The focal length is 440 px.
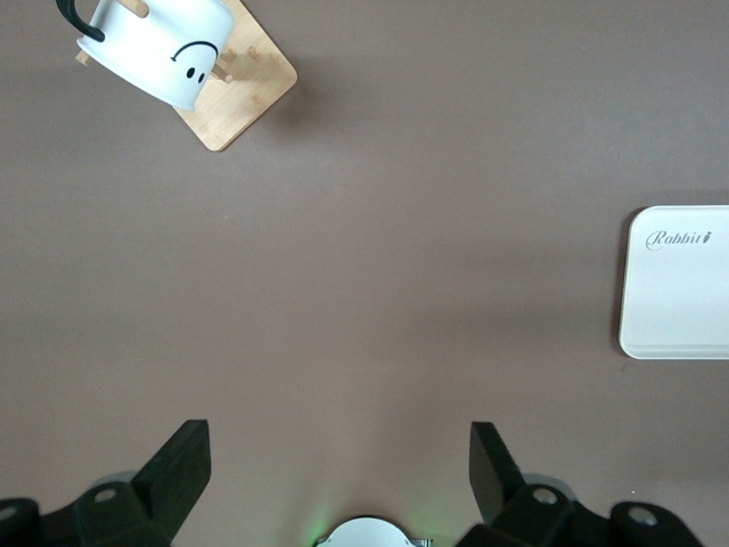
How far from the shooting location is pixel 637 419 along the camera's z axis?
66.6cm

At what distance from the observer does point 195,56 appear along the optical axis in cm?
34.7

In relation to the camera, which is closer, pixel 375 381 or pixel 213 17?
pixel 213 17

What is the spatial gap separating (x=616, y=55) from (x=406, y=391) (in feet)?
1.79

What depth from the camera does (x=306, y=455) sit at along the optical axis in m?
0.70

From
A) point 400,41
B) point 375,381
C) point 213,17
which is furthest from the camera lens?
point 375,381

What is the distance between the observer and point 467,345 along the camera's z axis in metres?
0.66

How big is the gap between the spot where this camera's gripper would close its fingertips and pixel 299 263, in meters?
0.50

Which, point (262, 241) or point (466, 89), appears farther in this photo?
point (262, 241)

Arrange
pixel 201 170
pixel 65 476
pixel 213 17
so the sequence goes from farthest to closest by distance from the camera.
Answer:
pixel 65 476, pixel 201 170, pixel 213 17

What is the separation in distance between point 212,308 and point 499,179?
457mm

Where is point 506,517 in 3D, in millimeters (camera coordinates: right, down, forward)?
(31, 54, 99)

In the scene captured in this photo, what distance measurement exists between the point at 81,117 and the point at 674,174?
831 mm

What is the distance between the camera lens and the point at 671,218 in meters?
0.61

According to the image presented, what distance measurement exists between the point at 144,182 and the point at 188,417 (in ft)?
1.20

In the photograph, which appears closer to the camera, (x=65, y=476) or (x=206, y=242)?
(x=206, y=242)

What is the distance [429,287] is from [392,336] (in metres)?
0.09

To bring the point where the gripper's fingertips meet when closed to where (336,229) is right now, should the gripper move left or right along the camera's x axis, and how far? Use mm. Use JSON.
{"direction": "left", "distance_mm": 35}

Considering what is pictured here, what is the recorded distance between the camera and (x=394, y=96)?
1.959 ft

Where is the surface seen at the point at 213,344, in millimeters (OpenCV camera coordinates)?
(-236, 101, 674)

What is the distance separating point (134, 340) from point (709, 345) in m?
0.86

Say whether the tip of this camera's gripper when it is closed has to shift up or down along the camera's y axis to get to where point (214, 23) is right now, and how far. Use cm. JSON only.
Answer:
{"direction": "up", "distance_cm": 26.3}

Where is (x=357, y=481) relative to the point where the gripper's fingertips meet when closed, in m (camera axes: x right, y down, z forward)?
(-0.007, 0.264, 0.542)

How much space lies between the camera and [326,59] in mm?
592

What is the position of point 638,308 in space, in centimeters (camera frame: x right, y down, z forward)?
(38.9, 4.3, 63.1)

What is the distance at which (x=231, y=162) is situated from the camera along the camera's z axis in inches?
24.49

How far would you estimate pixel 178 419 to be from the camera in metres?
0.70
